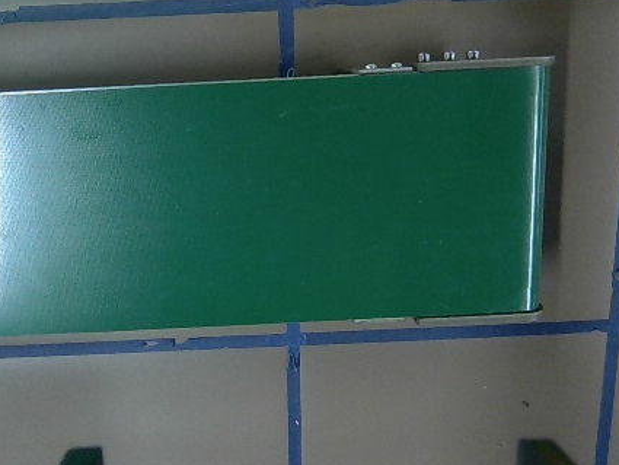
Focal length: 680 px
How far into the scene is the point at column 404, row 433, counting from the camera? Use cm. 53.8
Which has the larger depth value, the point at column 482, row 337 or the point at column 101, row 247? point at column 482, row 337
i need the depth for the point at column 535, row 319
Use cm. 51.9
